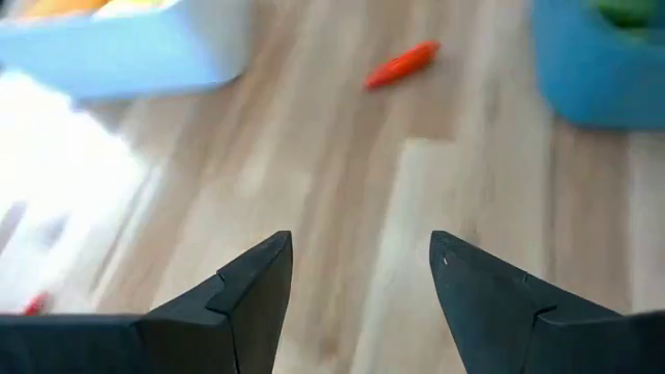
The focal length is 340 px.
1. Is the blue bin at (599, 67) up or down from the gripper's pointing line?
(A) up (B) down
A
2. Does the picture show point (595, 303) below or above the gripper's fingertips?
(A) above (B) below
B
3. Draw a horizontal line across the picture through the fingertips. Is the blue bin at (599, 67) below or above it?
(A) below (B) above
B
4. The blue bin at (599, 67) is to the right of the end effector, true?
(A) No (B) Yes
B
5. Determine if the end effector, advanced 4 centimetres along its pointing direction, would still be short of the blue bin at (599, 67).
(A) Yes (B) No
A
